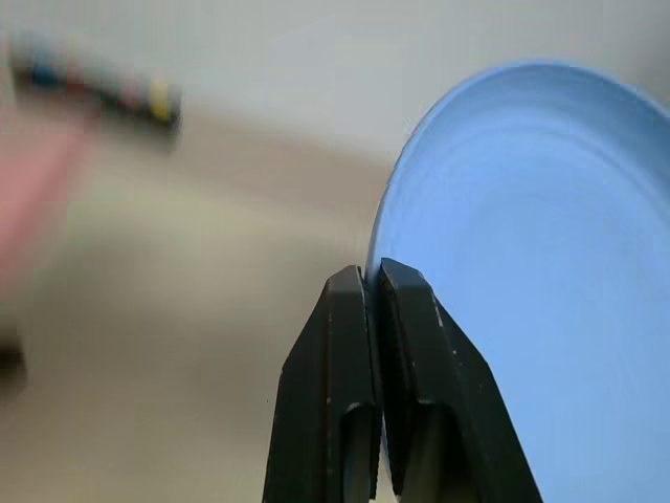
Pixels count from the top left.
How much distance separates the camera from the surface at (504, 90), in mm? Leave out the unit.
143
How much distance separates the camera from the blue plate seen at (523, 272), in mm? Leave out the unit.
142
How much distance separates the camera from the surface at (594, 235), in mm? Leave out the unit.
159
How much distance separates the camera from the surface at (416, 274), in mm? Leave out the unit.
85
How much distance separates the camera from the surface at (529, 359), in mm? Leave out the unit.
133
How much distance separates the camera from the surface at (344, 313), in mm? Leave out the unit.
73
